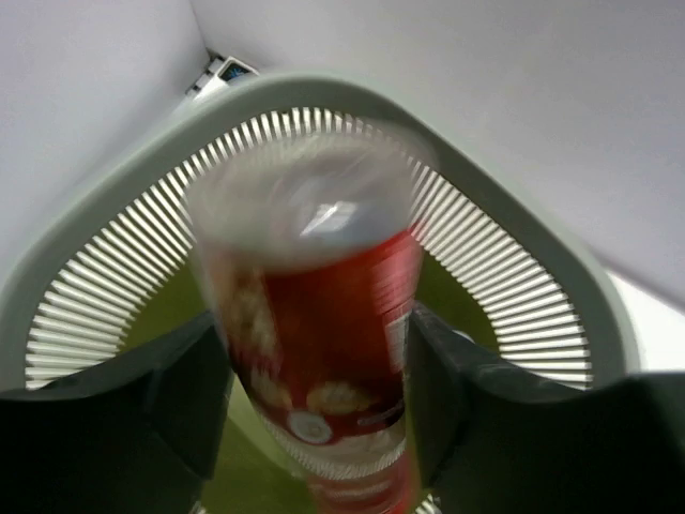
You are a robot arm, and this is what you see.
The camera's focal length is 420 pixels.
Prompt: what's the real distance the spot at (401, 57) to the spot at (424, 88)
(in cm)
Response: 4.1

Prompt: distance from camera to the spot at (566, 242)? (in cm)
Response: 19.5

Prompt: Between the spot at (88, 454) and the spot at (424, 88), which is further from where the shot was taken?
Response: spot at (424, 88)

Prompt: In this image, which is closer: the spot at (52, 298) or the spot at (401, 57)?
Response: spot at (52, 298)

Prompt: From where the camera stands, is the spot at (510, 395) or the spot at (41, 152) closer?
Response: spot at (510, 395)

